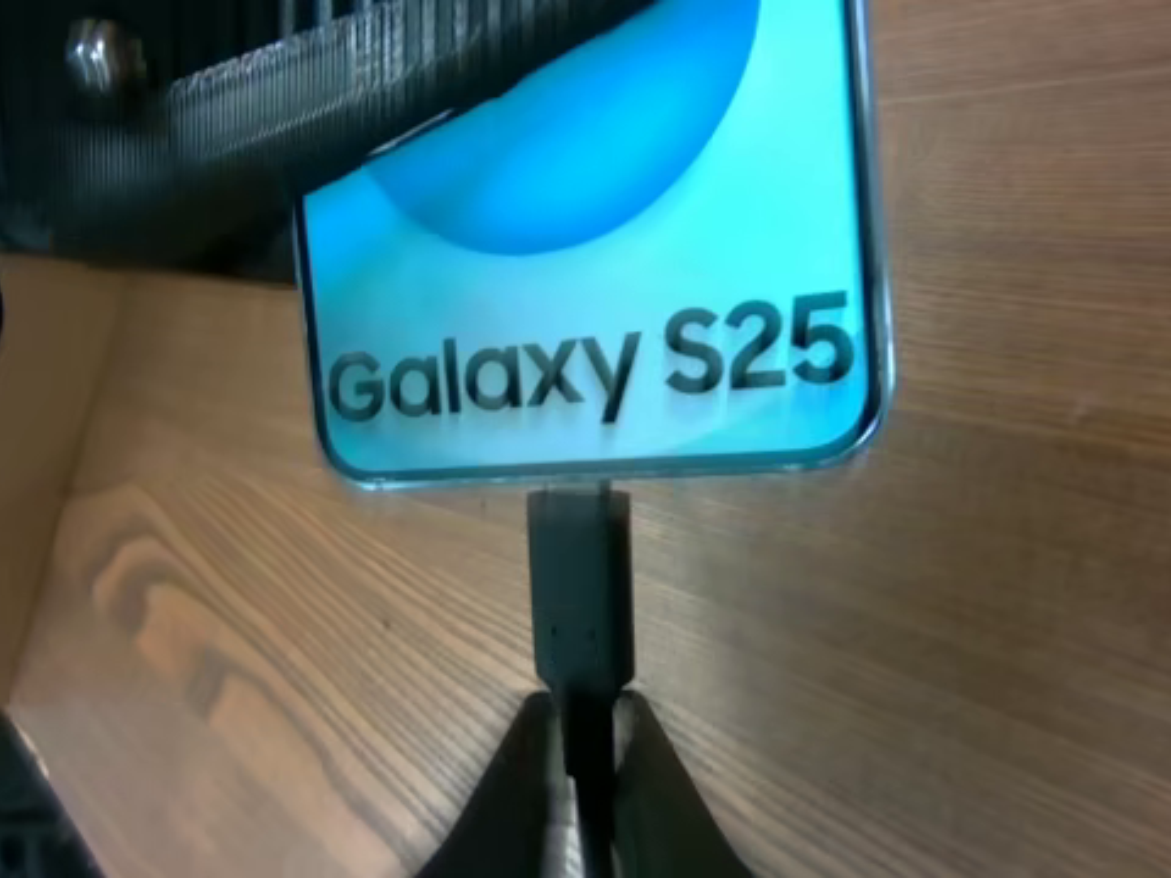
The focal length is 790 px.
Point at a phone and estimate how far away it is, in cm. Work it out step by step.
Pixel: (591, 269)
Opposite edges: (575, 51), (608, 477)
Apparent span = √((608 - 575)² + (477 - 51)²) = 427 px
True span ≈ 4.6 cm
Depth = focal length × true span / apparent span = 790 × 4.6 / 427 = 8.5 cm
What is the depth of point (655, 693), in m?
0.287
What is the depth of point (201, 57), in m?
0.092
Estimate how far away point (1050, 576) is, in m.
0.217
